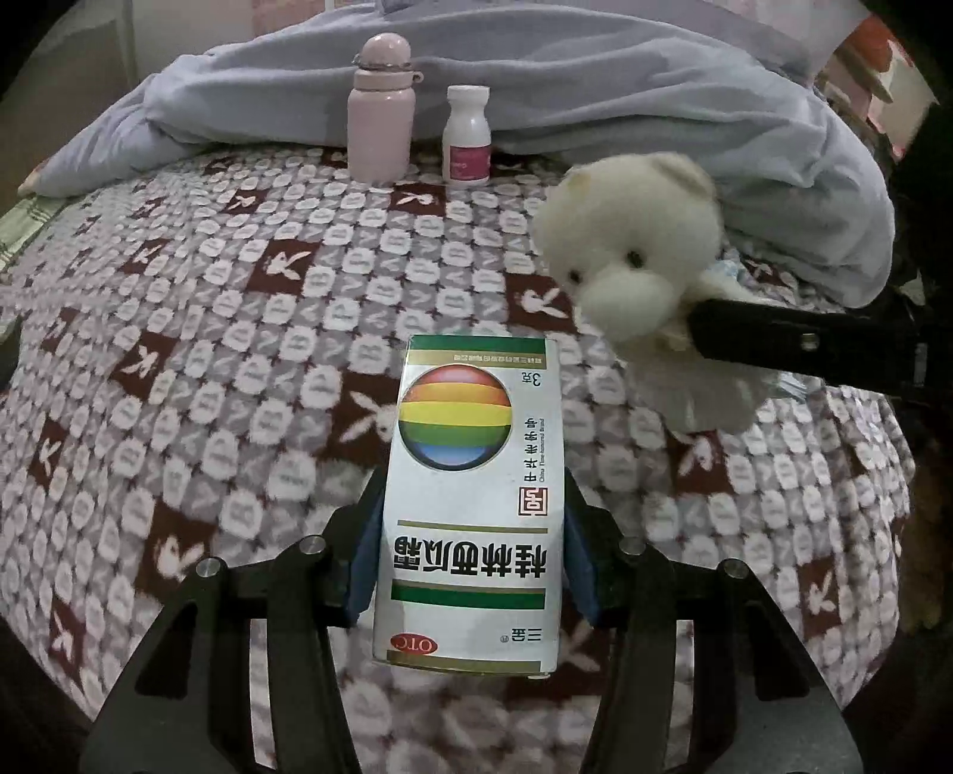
Prompt: In which direction, right or left, would the cream plush bear travel across the frame if it were taken away from the middle?
Response: right

Prompt: Is a small leftward camera yaw a good way to centre the cream plush bear?
Response: no

Prompt: For an observer way out past the cream plush bear and the white pill bottle at (468, 137), facing the camera, which would be the foreground object, the white pill bottle at (468, 137) or the cream plush bear?
Response: the white pill bottle

Prompt: Measuring distance in pixels from the image's bottom edge, which of the pink flask or the cream plush bear is closer?
Response: the cream plush bear

Prompt: In a depth map where nearer surfaces are rendered brighter, which of the cream plush bear or the white pill bottle at (468, 137) would appear brighter?
Response: the cream plush bear

